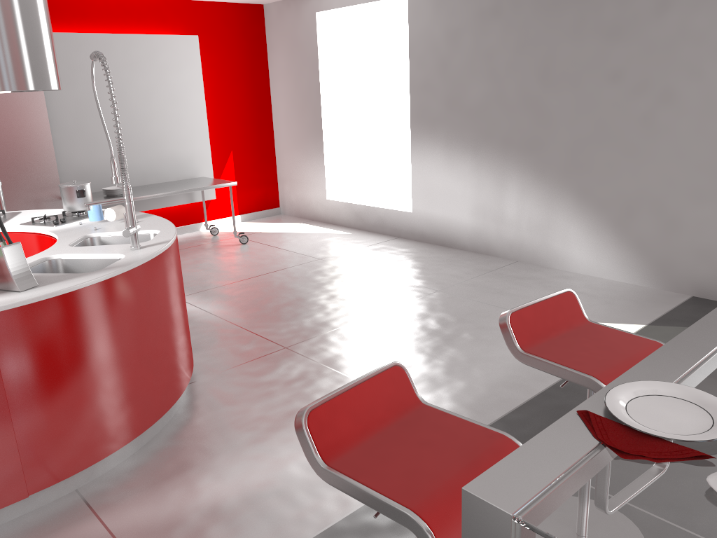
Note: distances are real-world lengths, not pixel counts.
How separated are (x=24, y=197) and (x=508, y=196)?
4498mm

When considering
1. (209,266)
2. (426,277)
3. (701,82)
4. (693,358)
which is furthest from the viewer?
(209,266)

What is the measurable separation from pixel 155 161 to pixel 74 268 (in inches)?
156

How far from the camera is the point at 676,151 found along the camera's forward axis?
444cm

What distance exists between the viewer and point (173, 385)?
313cm

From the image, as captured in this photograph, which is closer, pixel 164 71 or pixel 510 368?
pixel 510 368

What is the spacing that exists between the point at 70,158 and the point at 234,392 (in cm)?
387

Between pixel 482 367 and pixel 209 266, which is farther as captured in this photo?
pixel 209 266

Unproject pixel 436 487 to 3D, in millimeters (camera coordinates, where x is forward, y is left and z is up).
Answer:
(1360, -171, -479)

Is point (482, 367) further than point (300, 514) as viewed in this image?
Yes

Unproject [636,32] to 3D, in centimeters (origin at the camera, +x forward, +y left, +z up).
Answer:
(446, -200, 170)

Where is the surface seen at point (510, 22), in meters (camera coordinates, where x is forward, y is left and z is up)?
(5.18, -1.27, 2.06)

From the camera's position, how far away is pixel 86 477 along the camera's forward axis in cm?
267

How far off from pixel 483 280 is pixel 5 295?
3.66 meters

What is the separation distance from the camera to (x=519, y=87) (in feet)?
17.2

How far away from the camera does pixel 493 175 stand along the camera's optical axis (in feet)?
18.5

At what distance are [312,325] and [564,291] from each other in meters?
2.39

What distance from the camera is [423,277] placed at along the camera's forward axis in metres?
5.30

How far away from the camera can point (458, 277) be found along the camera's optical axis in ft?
17.3

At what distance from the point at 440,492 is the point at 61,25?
20.9 feet

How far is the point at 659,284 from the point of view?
4.74 m

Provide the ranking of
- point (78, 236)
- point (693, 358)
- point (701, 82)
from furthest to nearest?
point (701, 82)
point (78, 236)
point (693, 358)

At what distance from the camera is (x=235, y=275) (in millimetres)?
5614
